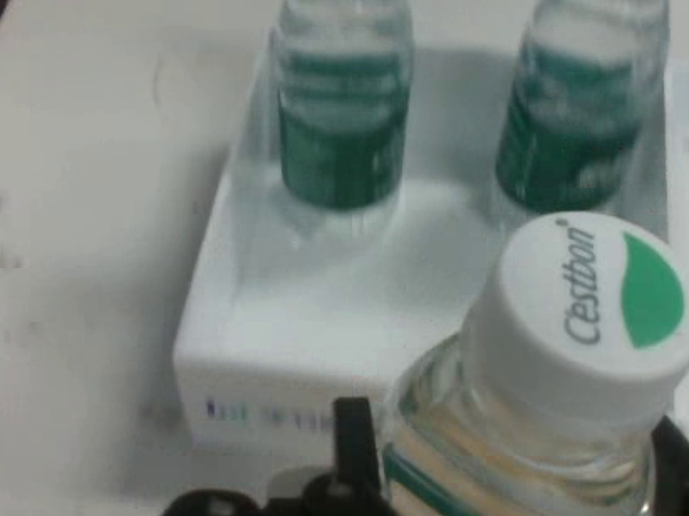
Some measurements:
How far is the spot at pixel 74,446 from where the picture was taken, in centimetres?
45.2 centimetres

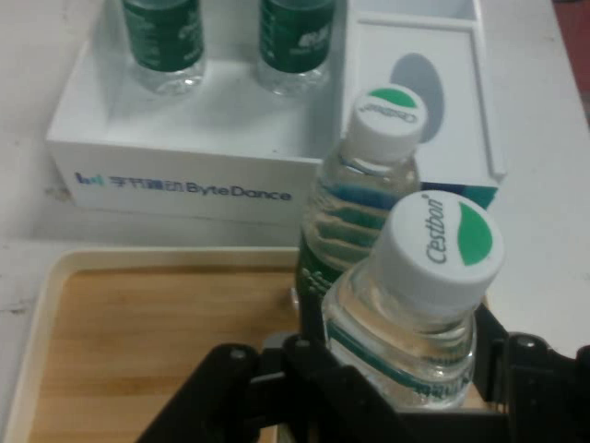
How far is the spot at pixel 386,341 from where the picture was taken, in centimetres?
15.9 centimetres

